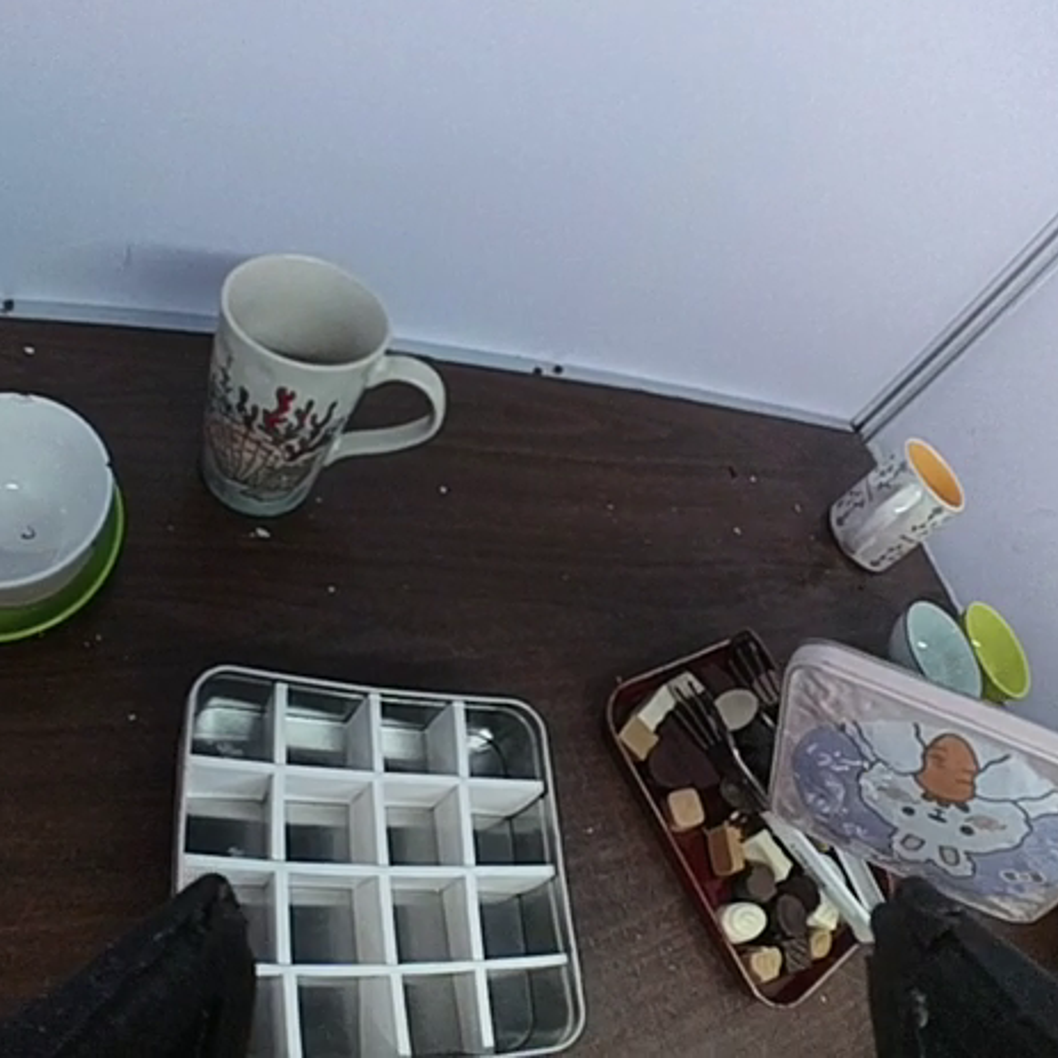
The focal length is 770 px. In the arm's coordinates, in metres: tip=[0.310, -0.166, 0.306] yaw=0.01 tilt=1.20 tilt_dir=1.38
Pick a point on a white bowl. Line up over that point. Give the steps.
White bowl: pixel (3, 481)
Spot straight below the gripper: (281, 1018)
Gap right in the image ≈ -0.207 m
Gap up in the image ≈ 0.223 m
Image right, in the arm's axes = (cos(yaw), sin(yaw)) = (cos(0.01), sin(0.01)) = (1.000, 0.010)
Image up, in the arm's axes = (-sin(yaw), cos(yaw)) = (-0.010, 1.000)
Move = gap right × image right + gap up × image up = -0.207 × (1.000, 0.010) + 0.223 × (-0.010, 1.000) = (-0.209, 0.221) m
Goal = tip + move = (0.310, -0.166) + (-0.209, 0.221) = (0.101, 0.055) m
Distance to move = √((-0.209)² + 0.221²) = 0.304 m
Lined up before the move (within 0.02 m)? 0.304 ≥ 0.02, so no
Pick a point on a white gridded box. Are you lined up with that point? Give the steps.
White gridded box: pixel (380, 828)
Spot straight below the gripper: (281, 1018)
Gap right in the image ≈ 0.033 m
Gap up in the image ≈ 0.095 m
Image right, in the arm's axes = (cos(yaw), sin(yaw)) = (cos(0.01), sin(0.01)) = (1.000, 0.010)
Image up, in the arm's axes = (-sin(yaw), cos(yaw)) = (-0.010, 1.000)
Move = gap right × image right + gap up × image up = 0.033 × (1.000, 0.010) + 0.095 × (-0.010, 1.000) = (0.032, 0.095) m
Goal = tip + move = (0.310, -0.166) + (0.032, 0.095) = (0.342, -0.071) m
Distance to move = √(0.032² + 0.095²) = 0.100 m
Lined up (within 0.02 m)? 0.100 ≥ 0.02, so no
